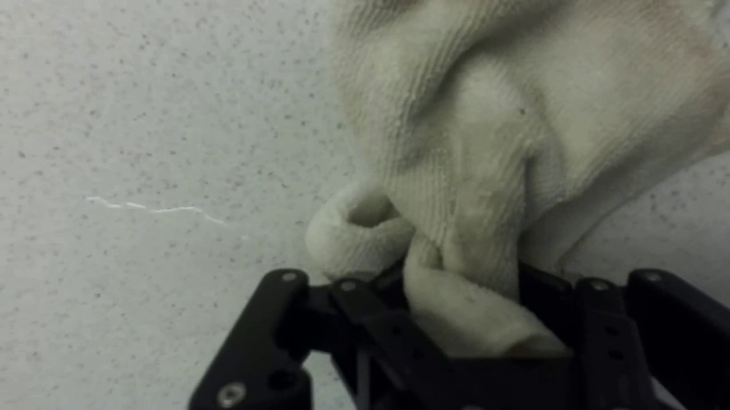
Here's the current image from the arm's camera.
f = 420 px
The camera is separated from pixel (55, 246) by 0.188 meters.
How much farther pixel (559, 39) is than pixel (481, 303) from the camera: 0.022 meters.
From the lens, pixel (120, 52) is about 0.160 meters away.
